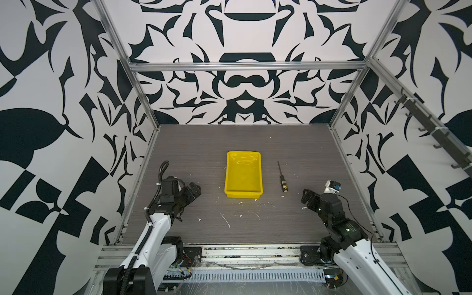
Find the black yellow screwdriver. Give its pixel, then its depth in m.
(284, 185), 0.934 m
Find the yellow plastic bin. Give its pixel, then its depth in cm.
(243, 168), 102.1 cm
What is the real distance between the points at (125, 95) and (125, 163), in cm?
35.3
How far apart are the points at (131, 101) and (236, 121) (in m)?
0.64
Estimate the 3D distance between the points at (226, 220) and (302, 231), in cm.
34.1
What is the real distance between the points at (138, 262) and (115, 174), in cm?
56.4
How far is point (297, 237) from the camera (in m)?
0.80
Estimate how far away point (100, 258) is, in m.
0.77
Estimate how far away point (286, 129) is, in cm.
125.0
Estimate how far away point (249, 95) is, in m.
1.12
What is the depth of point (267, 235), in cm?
81.1
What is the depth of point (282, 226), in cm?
83.8
